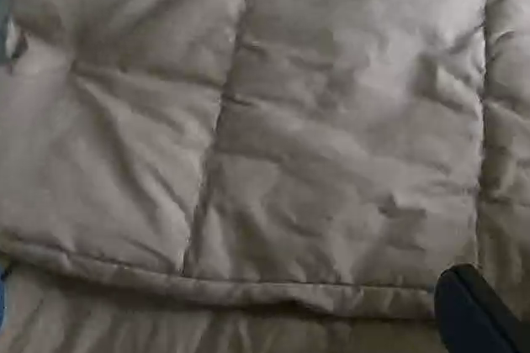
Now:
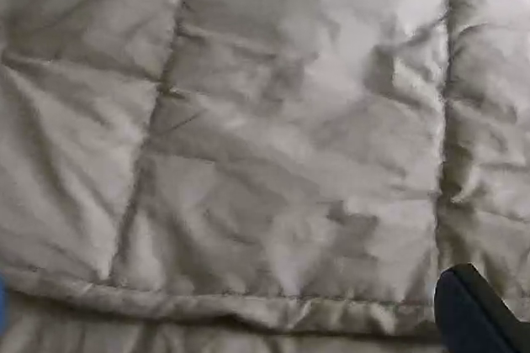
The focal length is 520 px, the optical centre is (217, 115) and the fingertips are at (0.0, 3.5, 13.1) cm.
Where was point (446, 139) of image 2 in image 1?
[485, 138]
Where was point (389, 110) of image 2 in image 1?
[434, 112]
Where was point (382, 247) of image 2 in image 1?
[428, 238]
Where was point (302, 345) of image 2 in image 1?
[356, 329]
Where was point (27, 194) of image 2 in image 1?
[105, 194]
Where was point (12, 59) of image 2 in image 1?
[83, 69]
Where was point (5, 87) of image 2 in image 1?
[79, 96]
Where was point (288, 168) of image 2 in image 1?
[344, 166]
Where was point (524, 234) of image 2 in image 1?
out of view
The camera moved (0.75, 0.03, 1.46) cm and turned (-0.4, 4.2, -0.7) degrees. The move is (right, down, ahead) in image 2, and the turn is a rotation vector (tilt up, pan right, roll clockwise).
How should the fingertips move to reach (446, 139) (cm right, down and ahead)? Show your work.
Match in image 1: (485, 138)
Lens distortion: too large to triangulate
Estimated depth ≈ 16.1 cm
Right of the camera ≈ 7.6 cm
Down from the camera ≈ 0.8 cm
From the fingertips = (right, down, depth) - fingertips = (7.6, 0.8, 16.1) - (0.0, 3.5, 13.1) = (7.6, -2.7, 3.0) cm
If I closed now, would that point be between the fingertips? no
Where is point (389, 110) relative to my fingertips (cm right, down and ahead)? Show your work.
Match in image 1: (434, 112)
Lens distortion: too large to triangulate
Estimated depth ≈ 16.2 cm
Right of the camera ≈ 5.6 cm
Down from the camera ≈ -0.2 cm
From the fingertips = (right, down, depth) - fingertips = (5.6, -0.2, 16.2) - (0.0, 3.5, 13.1) = (5.6, -3.7, 3.1) cm
If I closed now, would that point be between the fingertips? no
